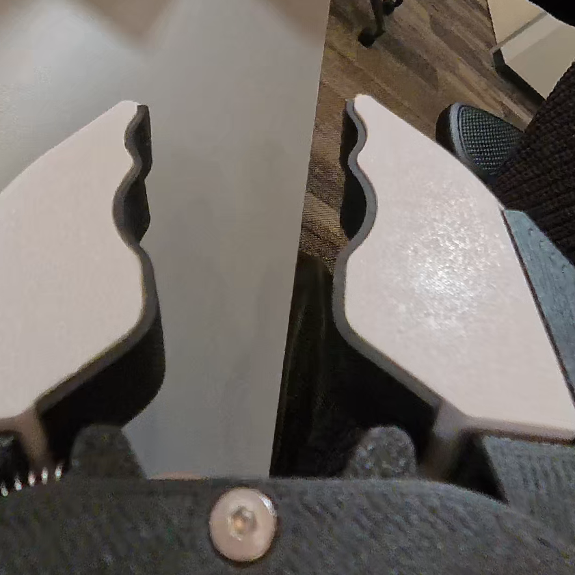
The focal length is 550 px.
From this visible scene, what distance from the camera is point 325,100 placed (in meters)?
1.660

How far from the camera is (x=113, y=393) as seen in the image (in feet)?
0.243

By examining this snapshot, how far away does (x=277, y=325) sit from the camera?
215 mm

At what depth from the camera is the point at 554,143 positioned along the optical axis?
0.281 meters

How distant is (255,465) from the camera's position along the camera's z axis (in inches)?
7.47

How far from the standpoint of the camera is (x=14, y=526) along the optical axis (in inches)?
2.18

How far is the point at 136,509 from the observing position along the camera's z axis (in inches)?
2.24
